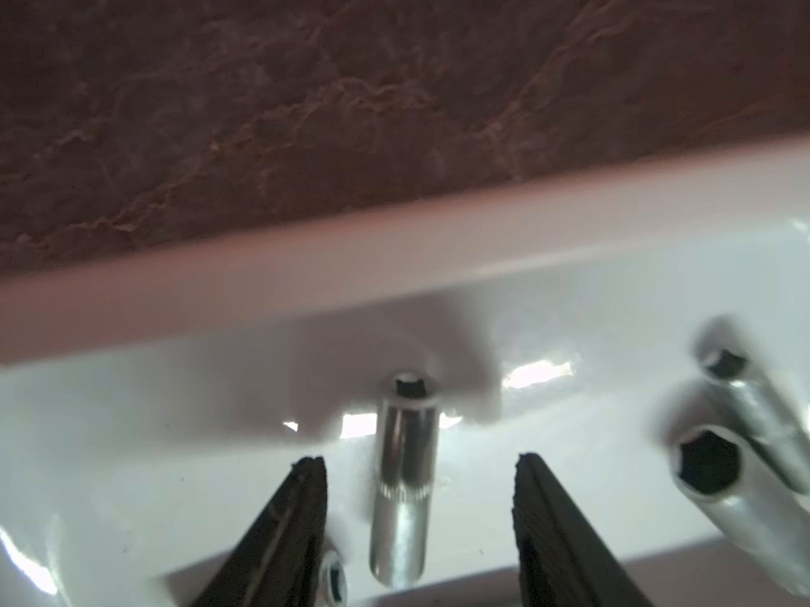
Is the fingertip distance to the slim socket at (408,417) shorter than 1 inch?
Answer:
yes
